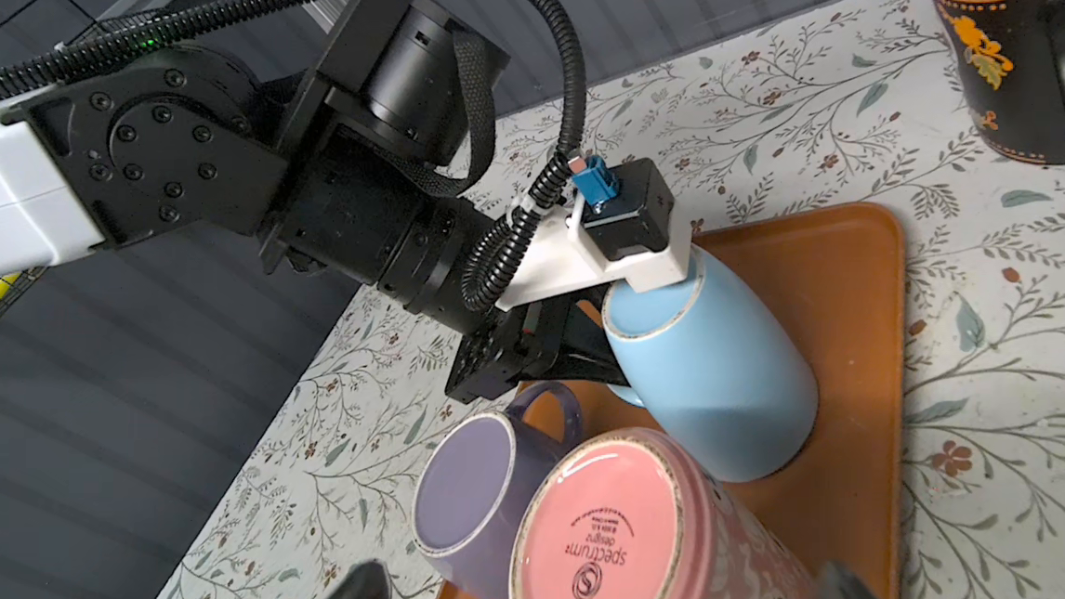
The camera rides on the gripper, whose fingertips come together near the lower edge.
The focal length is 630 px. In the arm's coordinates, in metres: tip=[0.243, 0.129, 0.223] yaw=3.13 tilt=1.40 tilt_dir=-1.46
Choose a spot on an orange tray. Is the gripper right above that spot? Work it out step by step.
Orange tray: at (822, 266)
Going straight down, the gripper lands: below the picture
Gap right in the picture ≈ 0.031 m
Gap up in the picture ≈ 0.247 m
Picture right, in the arm's axes = (cos(yaw), sin(yaw)) = (cos(3.13), sin(3.13)) = (-1.000, 0.012)
Picture up, in the arm's axes = (-sin(yaw), cos(yaw)) = (-0.012, -1.000)
Move = gap right × picture right + gap up × picture up = 0.031 × (-1.000, 0.012) + 0.247 × (-0.012, -1.000) = (-0.034, -0.247) m
Goal = tip + move = (0.243, 0.129) + (-0.034, -0.247) = (0.209, -0.118) m
Distance to move = √((-0.034)² + (-0.247)²) = 0.249 m
Lined up (within 0.02 m)? 0.249 ≥ 0.02, so no
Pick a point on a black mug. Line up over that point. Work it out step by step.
Black mug: at (1033, 3)
Going straight down, the gripper lands: below the picture
Gap right in the picture ≈ 0.164 m
Gap up in the picture ≈ 0.234 m
Picture right, in the arm's axes = (cos(yaw), sin(yaw)) = (cos(3.13), sin(3.13)) = (-1.000, 0.012)
Picture up, in the arm's axes = (-sin(yaw), cos(yaw)) = (-0.012, -1.000)
Move = gap right × picture right + gap up × picture up = 0.164 × (-1.000, 0.012) + 0.234 × (-0.012, -1.000) = (-0.167, -0.232) m
Goal = tip + move = (0.243, 0.129) + (-0.167, -0.232) = (0.076, -0.103) m
Distance to move = √((-0.167)² + (-0.232)²) = 0.286 m
Lined up to begin with (within 0.02 m)? 0.286 ≥ 0.02, so no
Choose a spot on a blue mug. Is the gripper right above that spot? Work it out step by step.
Blue mug: at (717, 371)
Going straight down, the gripper lands: below the picture
Gap right in the picture ≈ -0.022 m
Gap up in the picture ≈ 0.144 m
Picture right, in the arm's axes = (cos(yaw), sin(yaw)) = (cos(3.13), sin(3.13)) = (-1.000, 0.012)
Picture up, in the arm's axes = (-sin(yaw), cos(yaw)) = (-0.012, -1.000)
Move = gap right × picture right + gap up × picture up = -0.022 × (-1.000, 0.012) + 0.144 × (-0.012, -1.000) = (0.020, -0.144) m
Goal = tip + move = (0.243, 0.129) + (0.020, -0.144) = (0.263, -0.015) m
Distance to move = √(0.020² + (-0.144)²) = 0.145 m
Lined up (within 0.02 m)? 0.145 ≥ 0.02, so no
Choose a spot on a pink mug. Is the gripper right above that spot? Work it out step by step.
Pink mug: at (662, 598)
Going straight down, the gripper lands: below the picture
Gap right in the picture ≈ -0.040 m
Gap up in the picture ≈ 0.044 m
Picture right, in the arm's axes = (cos(yaw), sin(yaw)) = (cos(3.13), sin(3.13)) = (-1.000, 0.012)
Picture up, in the arm's axes = (-sin(yaw), cos(yaw)) = (-0.012, -1.000)
Move = gap right × picture right + gap up × picture up = -0.040 × (-1.000, 0.012) + 0.044 × (-0.012, -1.000) = (0.039, -0.044) m
Goal = tip + move = (0.243, 0.129) + (0.039, -0.044) = (0.282, 0.085) m
Distance to move = √(0.039² + (-0.044)²) = 0.059 m
Lined up (within 0.02 m)? 0.059 ≥ 0.02, so no
